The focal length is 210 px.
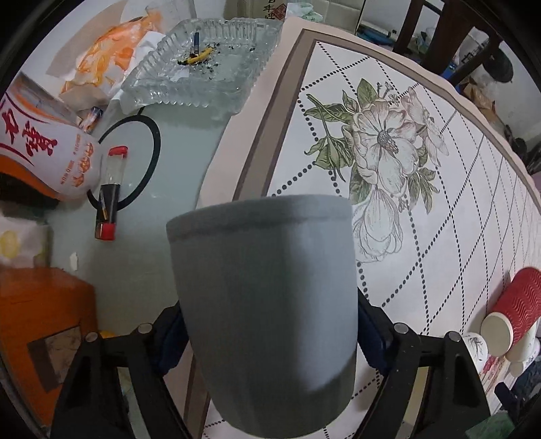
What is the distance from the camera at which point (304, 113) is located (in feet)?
0.481

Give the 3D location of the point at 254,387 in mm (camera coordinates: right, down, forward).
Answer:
(-7, 59, 61)

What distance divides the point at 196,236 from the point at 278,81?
0.159 metres

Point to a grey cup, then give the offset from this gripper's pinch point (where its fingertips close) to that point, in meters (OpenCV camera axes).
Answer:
(267,304), offset (-0.001, -0.012, -0.070)

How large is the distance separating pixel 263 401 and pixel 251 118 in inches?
6.89

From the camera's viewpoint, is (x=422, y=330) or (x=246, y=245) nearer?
(x=246, y=245)

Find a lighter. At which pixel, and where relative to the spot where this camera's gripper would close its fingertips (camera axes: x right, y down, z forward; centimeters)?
[110, 192], offset (-13.7, -6.5, 0.4)

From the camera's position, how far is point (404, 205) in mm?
141

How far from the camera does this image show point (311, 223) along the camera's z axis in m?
0.064

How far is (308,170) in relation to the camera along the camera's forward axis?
0.466 feet

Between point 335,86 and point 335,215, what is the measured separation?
153 mm

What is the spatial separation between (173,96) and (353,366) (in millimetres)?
221

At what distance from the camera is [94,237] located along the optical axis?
14.0cm

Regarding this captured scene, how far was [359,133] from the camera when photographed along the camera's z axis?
0.146 m

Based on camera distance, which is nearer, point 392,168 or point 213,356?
point 213,356

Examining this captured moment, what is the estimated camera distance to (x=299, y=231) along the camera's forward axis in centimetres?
6.2

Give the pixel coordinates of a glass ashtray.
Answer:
(203, 64)

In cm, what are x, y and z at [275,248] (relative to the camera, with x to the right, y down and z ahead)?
(0.1, 0.6, 6.1)

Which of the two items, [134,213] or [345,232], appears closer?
[345,232]

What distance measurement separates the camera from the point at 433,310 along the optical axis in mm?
134
